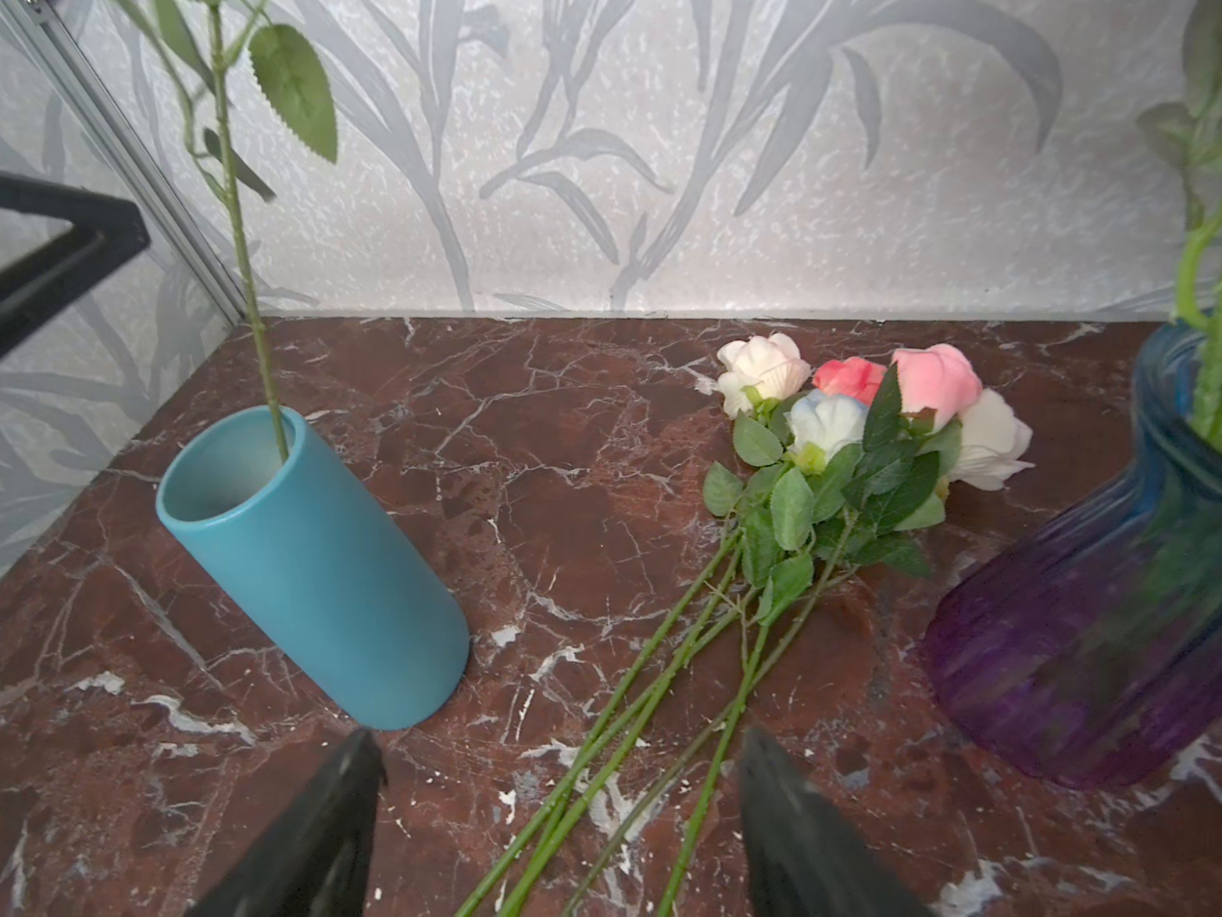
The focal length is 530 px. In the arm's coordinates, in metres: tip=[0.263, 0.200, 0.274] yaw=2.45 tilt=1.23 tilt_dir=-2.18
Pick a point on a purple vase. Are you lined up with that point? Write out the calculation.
Purple vase: at (1120, 628)
Spot straight below the gripper: (653, 906)
Gap right in the image ≈ 0.210 m
Gap up in the image ≈ 0.068 m
Image right, in the arm's axes = (cos(yaw), sin(yaw)) = (cos(2.45), sin(2.45)) = (-0.770, 0.638)
Image up, in the arm's axes = (-sin(yaw), cos(yaw)) = (-0.638, -0.770)
Move = gap right × image right + gap up × image up = 0.210 × (-0.770, 0.638) + 0.068 × (-0.638, -0.770) = (-0.205, 0.082) m
New position = tip + move = (0.263, 0.200) + (-0.205, 0.082) = (0.058, 0.282) m
Distance to move = √((-0.205)² + 0.082²) = 0.221 m
Lined up (within 0.02 m)? 0.221 ≥ 0.02, so no
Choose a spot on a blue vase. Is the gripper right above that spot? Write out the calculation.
Blue vase: at (291, 534)
Spot straight below the gripper: (653, 906)
Gap right in the image ≈ -0.131 m
Gap up in the image ≈ 0.110 m
Image right, in the arm's axes = (cos(yaw), sin(yaw)) = (cos(2.45), sin(2.45)) = (-0.770, 0.638)
Image up, in the arm's axes = (-sin(yaw), cos(yaw)) = (-0.638, -0.770)
Move = gap right × image right + gap up × image up = -0.131 × (-0.770, 0.638) + 0.110 × (-0.638, -0.770) = (0.031, -0.168) m
New position = tip + move = (0.263, 0.200) + (0.031, -0.168) = (0.294, 0.032) m
Distance to move = √(0.031² + (-0.168)²) = 0.171 m
Lined up (within 0.02 m)? 0.171 ≥ 0.02, so no
